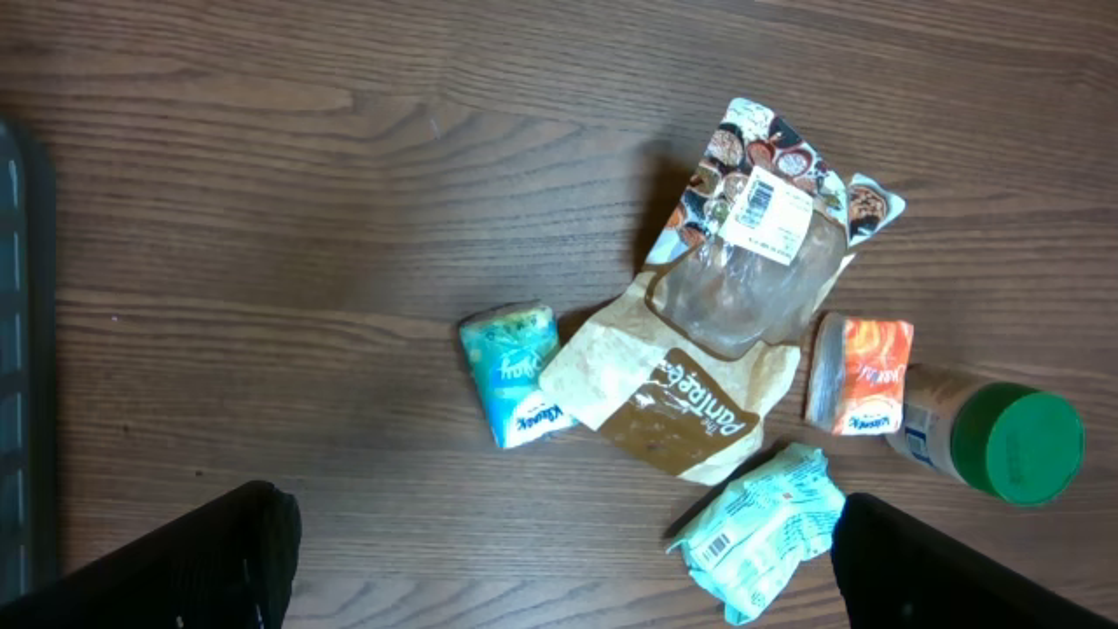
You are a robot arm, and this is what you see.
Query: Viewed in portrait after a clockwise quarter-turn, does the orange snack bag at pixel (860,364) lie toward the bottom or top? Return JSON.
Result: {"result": "bottom"}
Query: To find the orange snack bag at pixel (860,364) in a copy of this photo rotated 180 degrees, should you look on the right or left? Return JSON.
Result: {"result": "left"}
